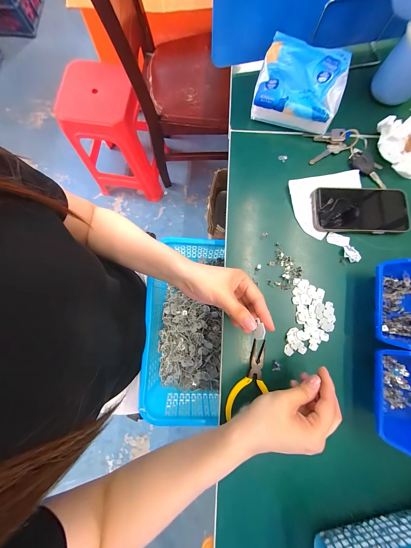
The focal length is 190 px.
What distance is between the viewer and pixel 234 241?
341mm

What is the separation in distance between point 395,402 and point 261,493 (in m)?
0.276

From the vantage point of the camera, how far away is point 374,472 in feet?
0.962

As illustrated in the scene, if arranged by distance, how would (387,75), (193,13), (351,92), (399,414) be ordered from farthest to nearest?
(193,13)
(351,92)
(387,75)
(399,414)

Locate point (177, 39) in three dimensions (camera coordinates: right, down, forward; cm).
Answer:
(-11.1, -92.2, 76.4)

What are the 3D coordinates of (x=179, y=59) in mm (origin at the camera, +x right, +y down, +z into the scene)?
(-105, -860, 779)

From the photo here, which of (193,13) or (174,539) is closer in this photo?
(193,13)

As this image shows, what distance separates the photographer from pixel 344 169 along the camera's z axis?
1.150 feet

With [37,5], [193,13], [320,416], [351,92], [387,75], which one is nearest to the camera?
[320,416]

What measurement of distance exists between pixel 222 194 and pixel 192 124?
0.288m

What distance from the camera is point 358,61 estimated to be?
388mm

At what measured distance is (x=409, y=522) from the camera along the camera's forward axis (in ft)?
0.839

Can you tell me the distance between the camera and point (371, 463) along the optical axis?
299 mm

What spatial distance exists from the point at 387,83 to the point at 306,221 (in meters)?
0.300

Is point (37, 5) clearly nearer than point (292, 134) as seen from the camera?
No

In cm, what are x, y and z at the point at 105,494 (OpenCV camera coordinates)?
(-13.2, 29.1, 25.6)

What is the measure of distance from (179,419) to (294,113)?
1.933 feet

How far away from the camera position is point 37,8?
1412 mm

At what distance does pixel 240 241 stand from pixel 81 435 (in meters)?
0.313

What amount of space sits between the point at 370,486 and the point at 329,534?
0.090 m

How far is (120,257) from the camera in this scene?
0.308 metres

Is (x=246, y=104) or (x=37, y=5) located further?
(x=37, y=5)

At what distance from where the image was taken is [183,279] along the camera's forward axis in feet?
0.857
